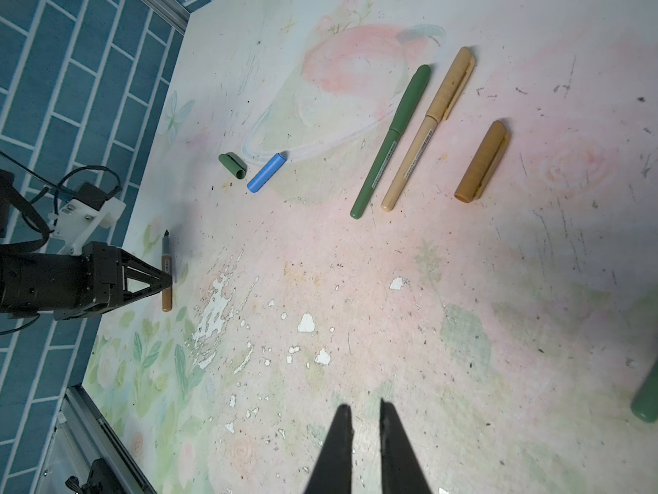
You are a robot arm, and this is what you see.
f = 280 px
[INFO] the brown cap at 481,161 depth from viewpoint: 0.194 metres
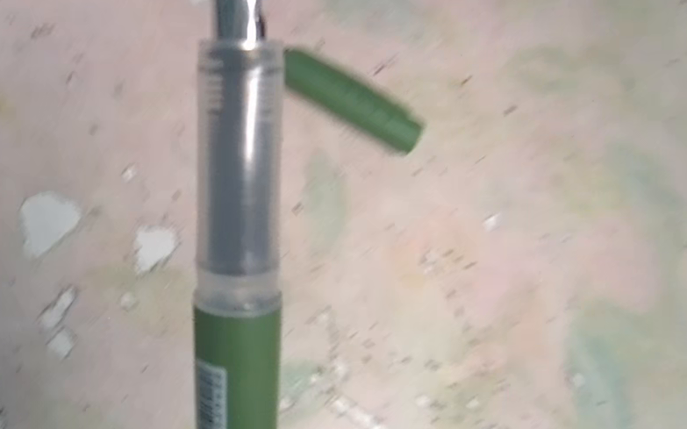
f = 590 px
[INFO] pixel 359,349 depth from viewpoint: 0.210 metres
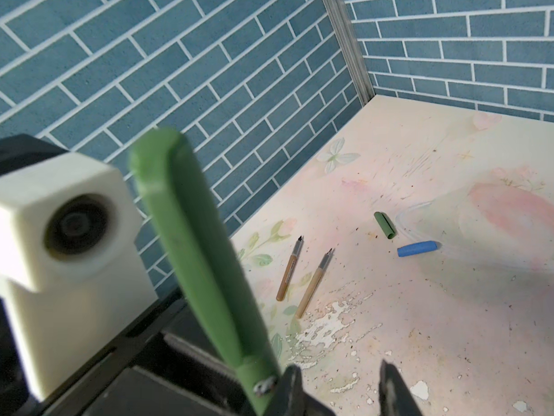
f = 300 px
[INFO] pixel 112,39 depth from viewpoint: 0.554 metres
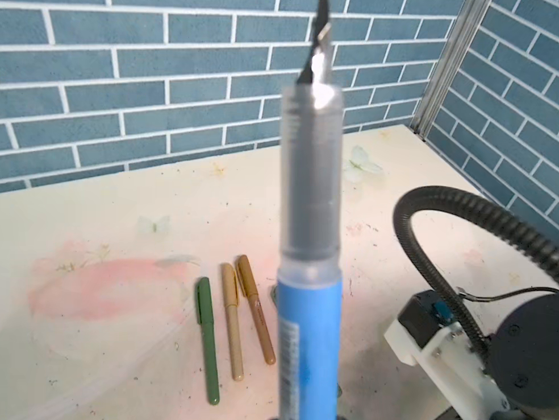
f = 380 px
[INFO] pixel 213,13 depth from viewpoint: 0.508 metres
